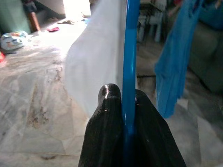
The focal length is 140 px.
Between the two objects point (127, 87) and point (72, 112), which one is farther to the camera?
point (72, 112)

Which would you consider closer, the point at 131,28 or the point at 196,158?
the point at 131,28

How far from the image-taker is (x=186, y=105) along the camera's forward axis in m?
1.078

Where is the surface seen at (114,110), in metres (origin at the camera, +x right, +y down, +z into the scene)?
(0.001, 0.013, 0.067)

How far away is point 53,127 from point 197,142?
0.904 m

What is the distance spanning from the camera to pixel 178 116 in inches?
39.34

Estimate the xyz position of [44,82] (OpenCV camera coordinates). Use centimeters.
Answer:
(-61.9, -0.7, 128.5)

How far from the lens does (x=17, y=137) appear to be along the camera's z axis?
87.5 centimetres

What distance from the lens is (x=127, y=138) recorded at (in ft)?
0.205

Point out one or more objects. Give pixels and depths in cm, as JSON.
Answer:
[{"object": "blue bar", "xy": [130, 51], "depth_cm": 7.5}]

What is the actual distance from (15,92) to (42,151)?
0.646 meters

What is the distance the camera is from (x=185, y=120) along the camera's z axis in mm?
976

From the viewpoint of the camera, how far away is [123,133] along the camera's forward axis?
0.061 m

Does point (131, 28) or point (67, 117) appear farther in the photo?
point (67, 117)

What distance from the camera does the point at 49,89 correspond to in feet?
3.985

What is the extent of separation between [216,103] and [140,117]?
1276 mm

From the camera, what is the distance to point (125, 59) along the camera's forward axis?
0.074 metres

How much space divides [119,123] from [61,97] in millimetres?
1159
